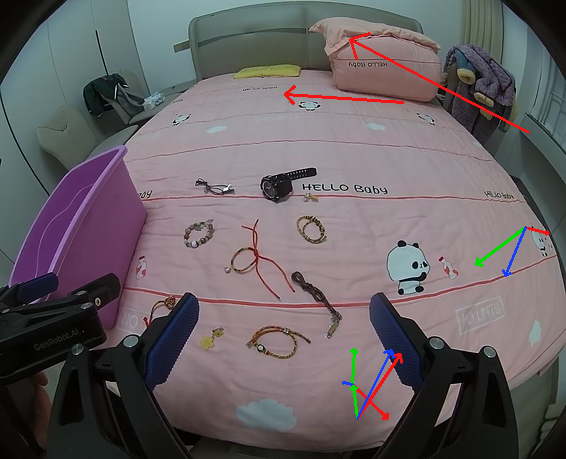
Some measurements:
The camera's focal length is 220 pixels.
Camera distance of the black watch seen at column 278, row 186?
approx. 429 millimetres
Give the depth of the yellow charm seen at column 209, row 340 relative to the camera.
approx. 286 millimetres
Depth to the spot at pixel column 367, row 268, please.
approx. 343 millimetres
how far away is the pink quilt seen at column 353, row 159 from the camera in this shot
approx. 536 millimetres
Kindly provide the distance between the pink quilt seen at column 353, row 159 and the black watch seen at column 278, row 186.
approx. 252 millimetres
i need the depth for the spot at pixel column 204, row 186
approx. 499 millimetres
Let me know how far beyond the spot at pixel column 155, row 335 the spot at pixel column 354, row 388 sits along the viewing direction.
approx. 161 millimetres
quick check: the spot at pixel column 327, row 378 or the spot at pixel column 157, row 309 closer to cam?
the spot at pixel column 327, row 378
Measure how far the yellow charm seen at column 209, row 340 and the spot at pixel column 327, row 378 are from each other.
approx. 178 millimetres
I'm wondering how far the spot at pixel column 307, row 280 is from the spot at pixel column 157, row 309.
approx. 261 millimetres
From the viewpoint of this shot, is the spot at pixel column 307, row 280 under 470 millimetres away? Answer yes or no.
yes
